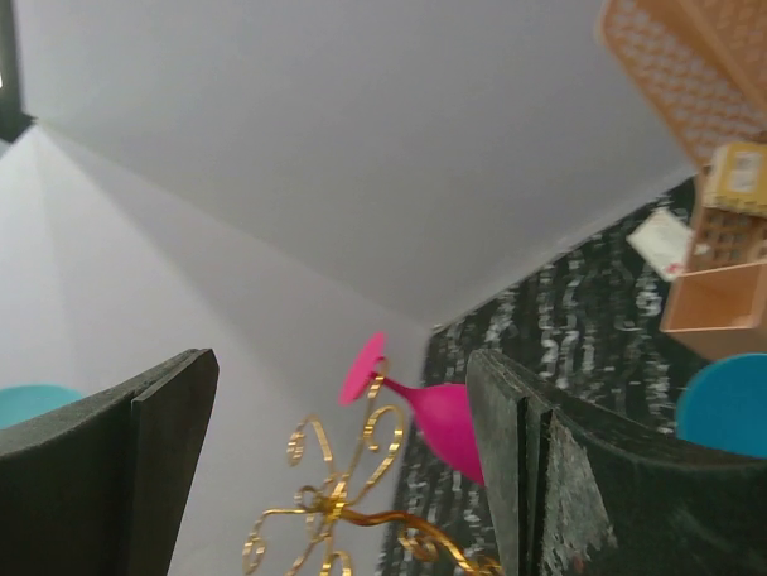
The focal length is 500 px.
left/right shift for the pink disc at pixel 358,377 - right by 0.6 centimeters
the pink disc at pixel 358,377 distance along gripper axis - 14.7 centimeters
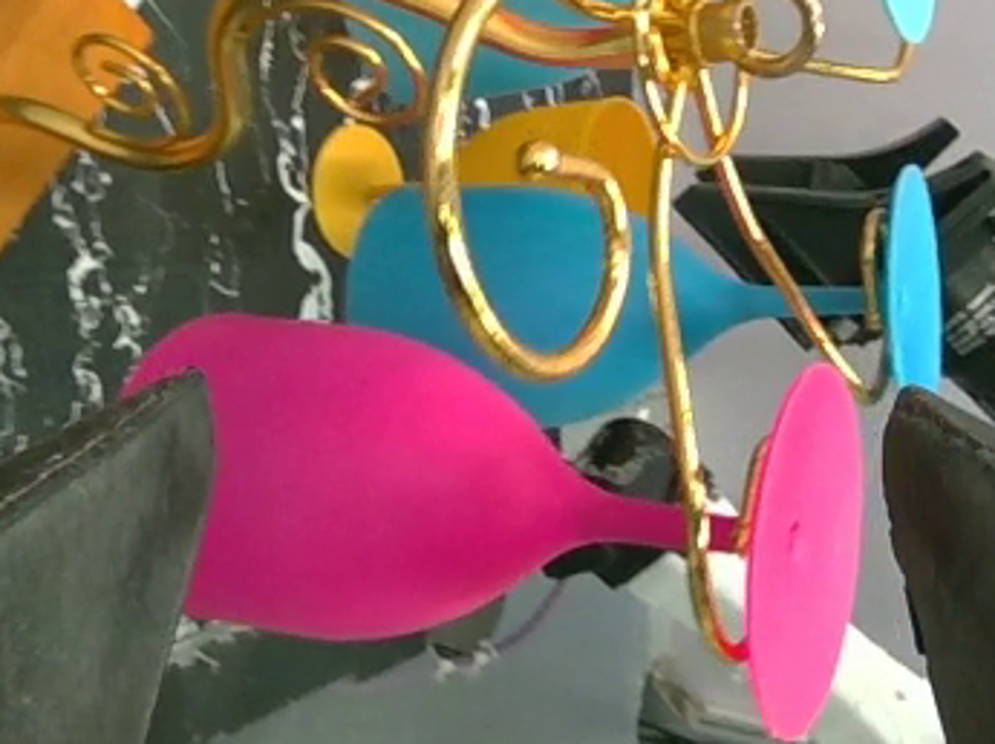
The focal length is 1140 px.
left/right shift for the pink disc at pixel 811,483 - right by 5.5 centimeters
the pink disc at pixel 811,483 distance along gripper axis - 3.4 centimeters
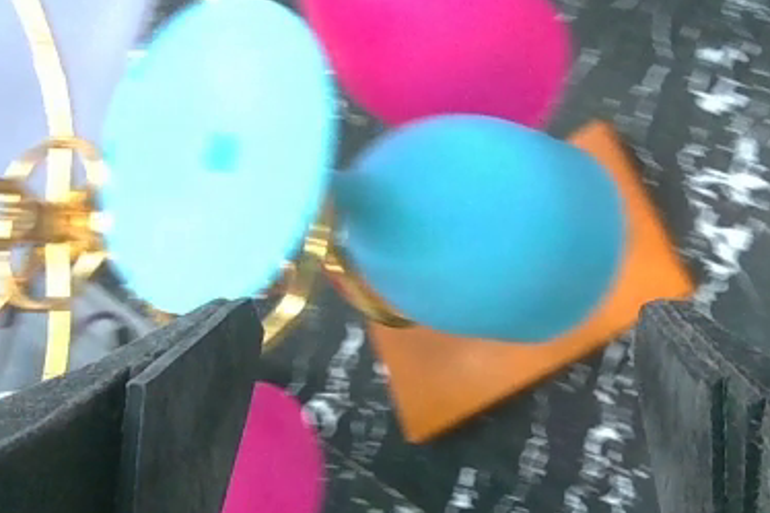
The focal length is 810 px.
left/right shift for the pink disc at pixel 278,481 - left by 7.8 centimeters
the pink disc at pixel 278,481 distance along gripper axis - 5.4 centimeters
